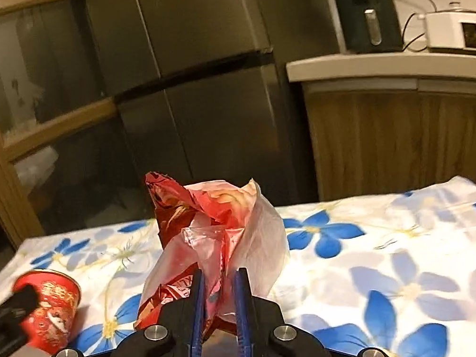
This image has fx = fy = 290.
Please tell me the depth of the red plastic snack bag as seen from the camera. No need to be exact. 14 cm
